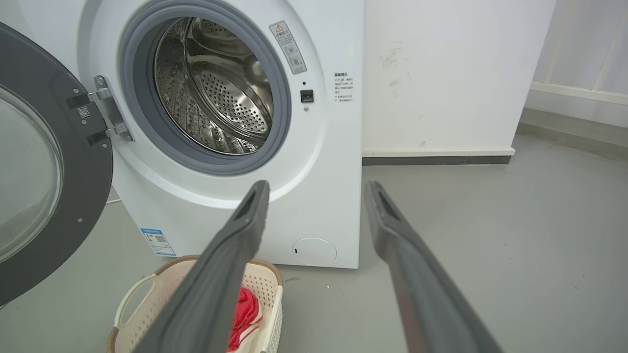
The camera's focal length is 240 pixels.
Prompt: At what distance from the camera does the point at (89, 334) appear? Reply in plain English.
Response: Roughly 0.591 m.

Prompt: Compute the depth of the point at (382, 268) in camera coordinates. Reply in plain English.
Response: It's 0.686 m away.

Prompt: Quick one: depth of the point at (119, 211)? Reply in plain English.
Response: Maybe 1.038 m.

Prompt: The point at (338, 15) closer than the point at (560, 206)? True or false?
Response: True.

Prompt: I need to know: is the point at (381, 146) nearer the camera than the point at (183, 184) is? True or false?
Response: False.

